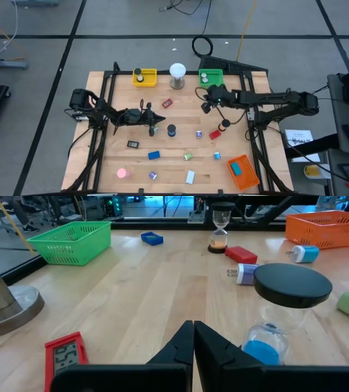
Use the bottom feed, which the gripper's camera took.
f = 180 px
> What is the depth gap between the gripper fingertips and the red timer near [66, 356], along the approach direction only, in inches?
Roughly 1.9 inches ahead of the tips.
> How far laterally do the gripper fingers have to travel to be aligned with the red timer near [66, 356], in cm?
It's 12.0 centimetres left.
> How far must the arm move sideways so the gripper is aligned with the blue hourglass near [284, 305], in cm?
5.6 centimetres right or so.
